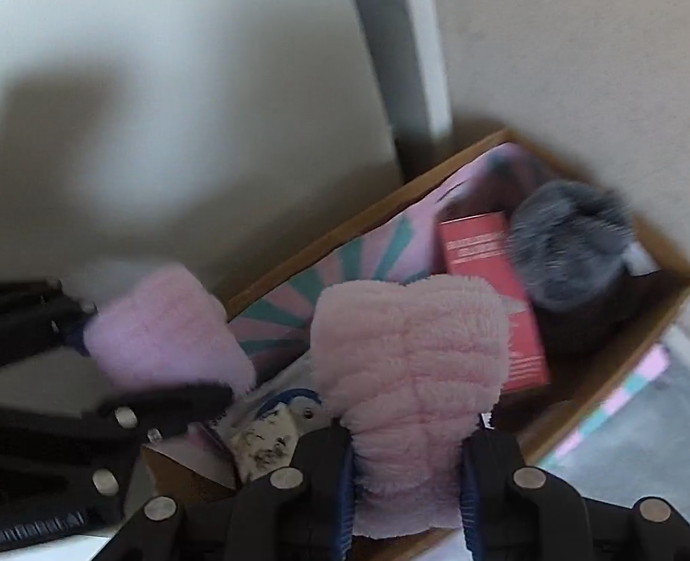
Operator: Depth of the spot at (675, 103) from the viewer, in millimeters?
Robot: Approximately 140 mm.
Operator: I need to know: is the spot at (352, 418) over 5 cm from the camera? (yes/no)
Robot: Yes
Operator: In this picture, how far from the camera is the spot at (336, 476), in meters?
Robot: 0.080 m, roughly.
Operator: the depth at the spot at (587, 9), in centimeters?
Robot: Estimated at 15.0 cm.
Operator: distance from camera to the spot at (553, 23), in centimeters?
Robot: Looks like 17.5 cm.
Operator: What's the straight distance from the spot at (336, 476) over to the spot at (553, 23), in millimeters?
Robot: My estimate is 231 mm.
